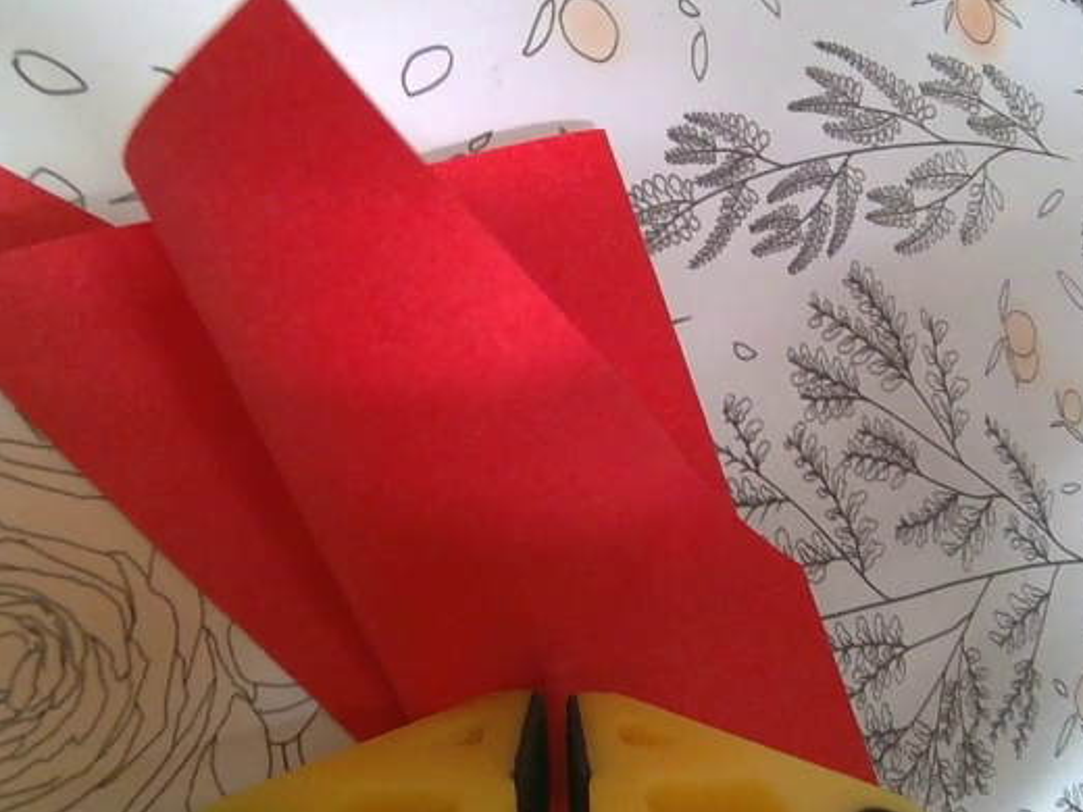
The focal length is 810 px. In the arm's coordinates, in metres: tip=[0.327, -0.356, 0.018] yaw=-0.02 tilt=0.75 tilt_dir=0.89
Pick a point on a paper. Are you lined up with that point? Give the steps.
Paper: at (430, 471)
Spot straight below the gripper: (539, 720)
Error right in the image ≈ -0.017 m
Error up in the image ≈ 0.029 m
Image right, in the arm's axes = (cos(yaw), sin(yaw)) = (cos(-0.02), sin(-0.02)) = (1.000, -0.020)
Image up, in the arm's axes = (-sin(yaw), cos(yaw)) = (0.020, 1.000)
Move = error right * image right + error up * image up = -0.017 * (1.000, -0.020) + 0.029 * (0.020, 1.000) = (-0.016, 0.029) m
Target = tip + move = (0.327, -0.356) + (-0.016, 0.029) = (0.311, -0.327) m
Distance to move = sqrt((-0.016)^2 + 0.029^2) = 0.033 m
Lined up (within 0.02 m)? 0.033 >= 0.02, so no
